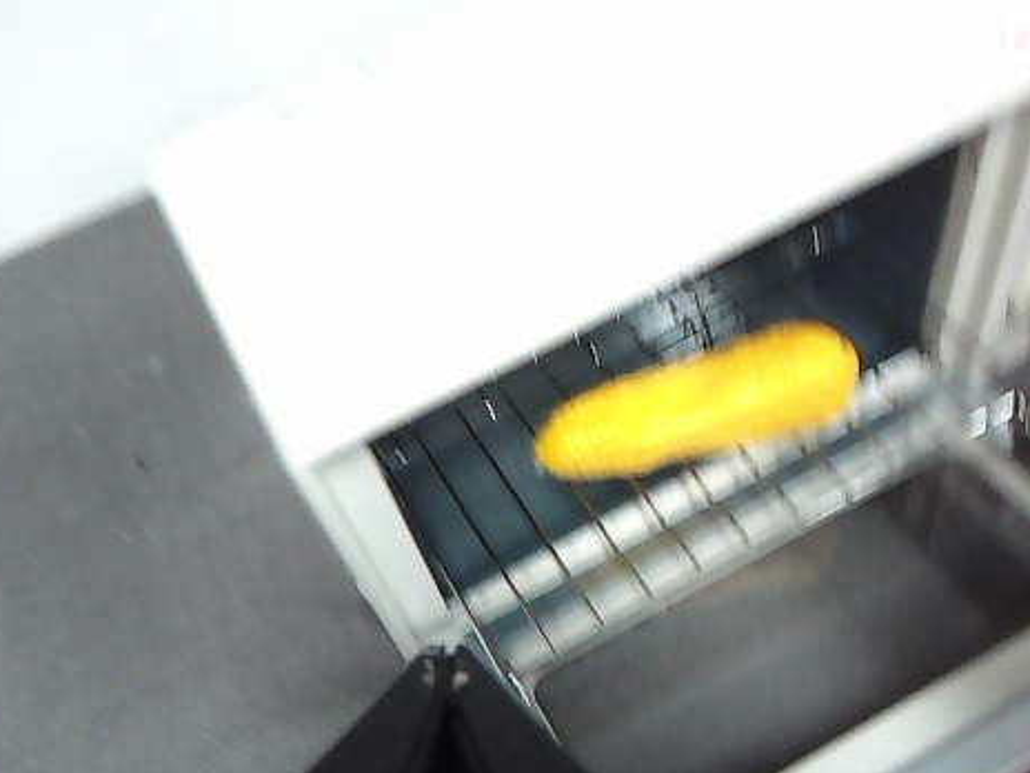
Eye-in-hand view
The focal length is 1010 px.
Width across the corn, please. (in centimetres)
=> 4.1 cm
I need to know which of the oven and the corn is farther from the camera.
=> The corn
Need to know how long the corn is before moving on. (in centimetres)
=> 14.1 cm
